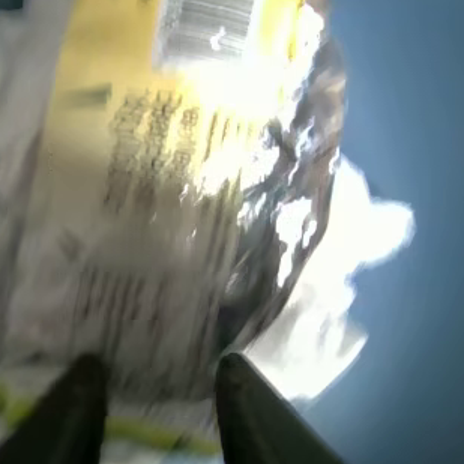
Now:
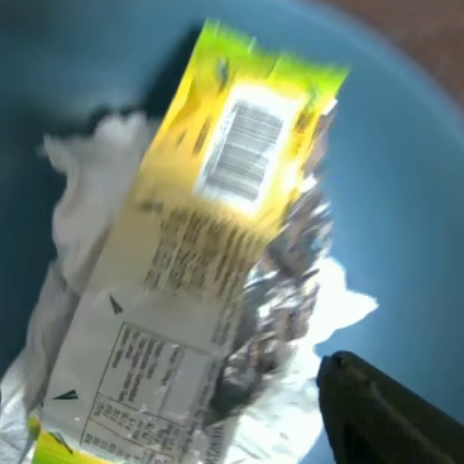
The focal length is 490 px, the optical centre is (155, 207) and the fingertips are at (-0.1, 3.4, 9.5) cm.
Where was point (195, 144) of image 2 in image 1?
out of view
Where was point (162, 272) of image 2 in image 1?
[126, 188]
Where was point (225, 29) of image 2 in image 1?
out of view
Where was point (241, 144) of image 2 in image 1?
out of view
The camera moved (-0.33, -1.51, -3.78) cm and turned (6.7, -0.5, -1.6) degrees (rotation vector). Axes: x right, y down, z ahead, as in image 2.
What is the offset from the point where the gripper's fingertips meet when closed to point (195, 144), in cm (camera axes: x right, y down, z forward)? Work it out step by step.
Same point in image 1: out of view, so can't triangulate
Estimated depth: about 12.9 cm
Right of the camera = (x - centre x) * depth / focal length = (195 - 155) * 12.9 / 490 = 1.1 cm
Down from the camera = (y - centre y) * depth / focal length = (144 - 207) * 12.9 / 490 = -1.7 cm
From the fingertips = (right, down, depth) - fingertips = (1.1, -1.7, 12.9) - (-0.1, 3.4, 9.5) = (1.2, -5.1, 3.4) cm
Between the fingers? no
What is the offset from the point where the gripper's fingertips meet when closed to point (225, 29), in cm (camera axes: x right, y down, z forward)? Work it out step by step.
Same point in image 1: out of view, so can't triangulate
Estimated depth: about 14.8 cm
Right of the camera = (x - centre x) * depth / focal length = (225 - 155) * 14.8 / 490 = 2.1 cm
Down from the camera = (y - centre y) * depth / focal length = (29 - 207) * 14.8 / 490 = -5.4 cm
From the fingertips = (right, down, depth) - fingertips = (2.1, -5.4, 14.8) - (-0.1, 3.4, 9.5) = (2.2, -8.8, 5.3) cm
Between the fingers? no
